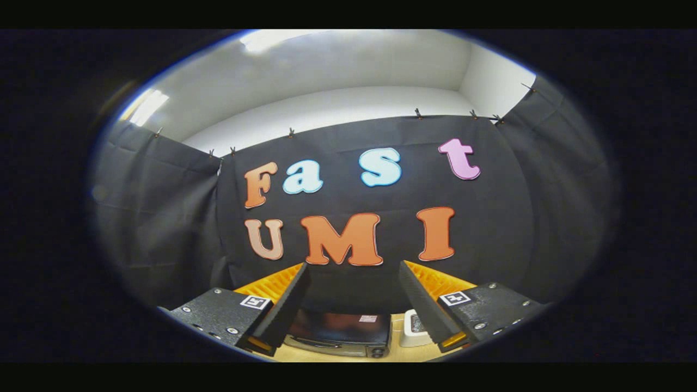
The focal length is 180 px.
Question: Say which is more distant from the camera: point (360,257) or point (298,222).
Answer: Of point (360,257) and point (298,222), the one sitting further away is point (298,222).

Question: Measure point (416,209) to point (234,231), straight line.
Answer: Measured in 3D, the distance from point (416,209) to point (234,231) is 95.1 cm.

Question: Can you tell if point (266,221) is closer to the camera than point (349,265)?
Answer: No.

Question: Given point (425,275) and point (416,209), return the one closer to the camera.
Answer: Comparing point (425,275) and point (416,209), the smaller distance from the camera belongs to point (425,275).

Question: Measure point (298,222) to point (360,257), straight line.
Answer: Measured in 3D, the distance from point (298,222) to point (360,257) is 30.2 cm.

Question: depth from camera for point (234,231)
Answer: From the lens, point (234,231) is about 91.9 cm away.

